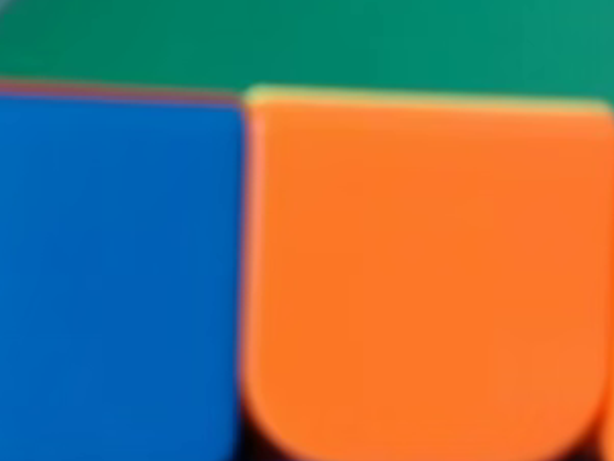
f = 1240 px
Question: Using depth, how far is pixel (74,76) from pixel (182,88) in inches?
Answer: 2.1

Question: Depth reading at pixel (162,49) in inches?
Answer: 21.4

Question: Let me check the distance from pixel (529,56) to pixel (162,49). In inches, please.
Answer: 6.3

Question: Pixel (194,92) is how far from the camera in inches?
Answer: 20.6

Question: Say the depth of pixel (529,56). In inches, please.
Answer: 19.5

Question: Please report the distance between the lens and pixel (435,7). In inches, please.
Answer: 20.5

